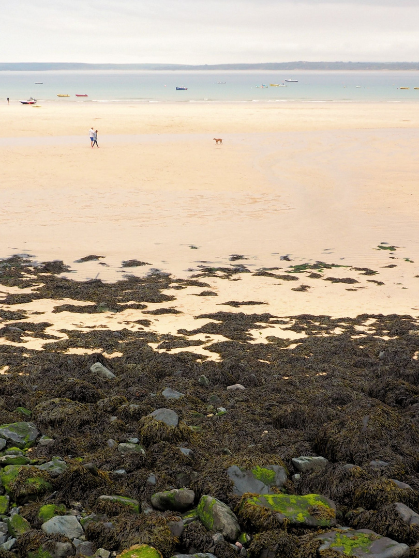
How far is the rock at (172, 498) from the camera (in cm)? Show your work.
Endpoints: (150, 502), (194, 498)
Actual size ~ 36.8 cm
Size in the image = sqrt((194 - 150)**2 + (502 - 498)**2) = 44 px
Focal length ~ 610 px
Distance from the camera = focal length * actual size / size in the image = 610 * 36.8 / 44 = 510.2 cm
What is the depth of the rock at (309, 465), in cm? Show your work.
Endpoints: (291, 463), (327, 463)
Actual size ~ 34.2 cm
Size in the image = 327 - 291 = 36 px
Distance from the camera = focal length * actual size / size in the image = 610 * 34.2 / 36 = 579.5 cm
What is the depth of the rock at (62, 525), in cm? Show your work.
Endpoints: (41, 527), (82, 527)
Actual size ~ 31.8 cm
Size in the image = 82 - 41 = 41 px
Distance from the camera = focal length * actual size / size in the image = 610 * 31.8 / 41 = 473.1 cm
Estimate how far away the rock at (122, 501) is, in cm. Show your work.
Endpoints: (99, 496), (140, 510)
Actual size ~ 35.5 cm
Size in the image = sqrt((140 - 99)**2 + (510 - 496)**2) = 43 px
Distance from the camera = focal length * actual size / size in the image = 610 * 35.5 / 43 = 503.6 cm
